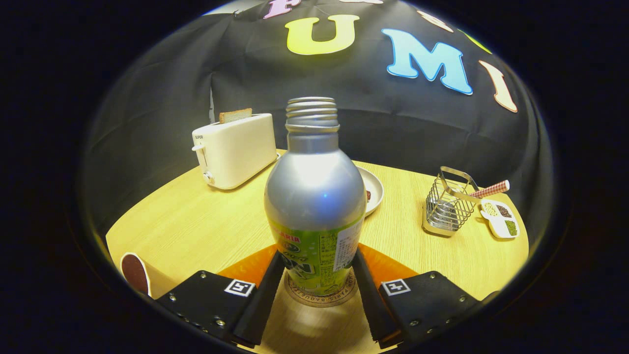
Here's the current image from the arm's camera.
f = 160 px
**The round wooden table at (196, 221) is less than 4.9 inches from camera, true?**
no

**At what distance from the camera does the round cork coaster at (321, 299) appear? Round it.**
Relative to the camera, the round cork coaster at (321, 299) sits at a depth of 5 inches.

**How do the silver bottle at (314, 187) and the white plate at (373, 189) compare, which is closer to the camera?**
Depth-wise, of the silver bottle at (314, 187) and the white plate at (373, 189), the nearer is the silver bottle.

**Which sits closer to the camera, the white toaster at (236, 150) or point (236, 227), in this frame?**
Comparing the white toaster at (236, 150) and point (236, 227), the smaller distance from the camera belongs to point (236, 227).

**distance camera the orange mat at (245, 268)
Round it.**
The distance between the lens and the orange mat at (245, 268) is 4 inches.

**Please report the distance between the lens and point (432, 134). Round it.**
The z-distance from the camera to point (432, 134) is 16 inches.

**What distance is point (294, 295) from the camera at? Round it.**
Point (294, 295) has a depth from the camera of 5 inches.

